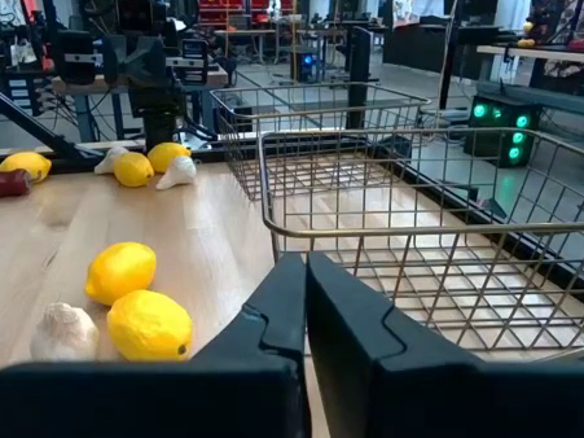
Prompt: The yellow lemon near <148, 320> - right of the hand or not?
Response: No

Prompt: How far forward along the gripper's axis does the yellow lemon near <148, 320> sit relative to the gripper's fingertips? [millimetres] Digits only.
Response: 149

